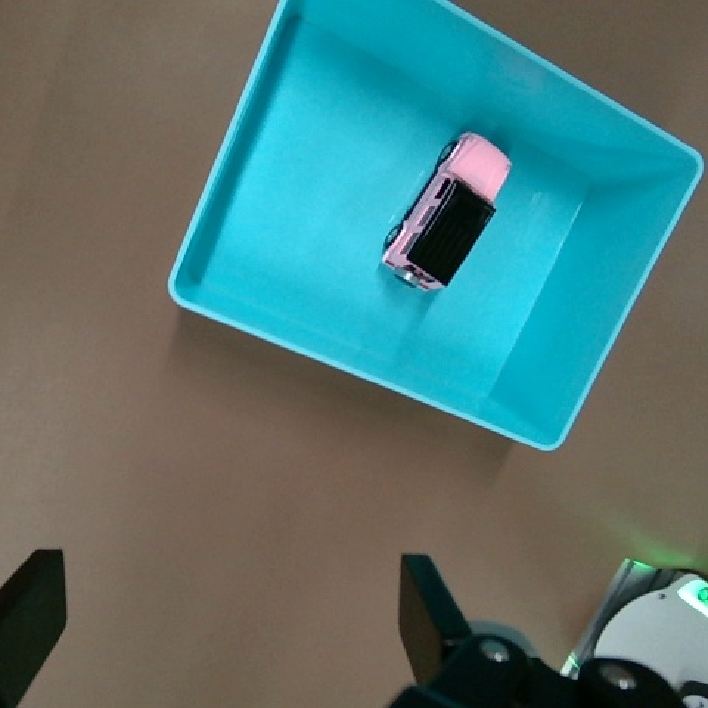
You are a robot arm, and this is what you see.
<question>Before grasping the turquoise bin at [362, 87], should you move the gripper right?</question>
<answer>yes</answer>
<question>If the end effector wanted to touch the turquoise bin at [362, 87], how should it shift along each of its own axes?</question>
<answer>right 84 millimeters, up 239 millimeters, forward 320 millimeters</answer>
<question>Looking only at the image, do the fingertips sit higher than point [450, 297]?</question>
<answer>no</answer>
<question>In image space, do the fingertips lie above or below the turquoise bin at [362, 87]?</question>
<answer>below</answer>
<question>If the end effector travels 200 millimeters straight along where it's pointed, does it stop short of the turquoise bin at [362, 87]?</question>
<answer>yes</answer>
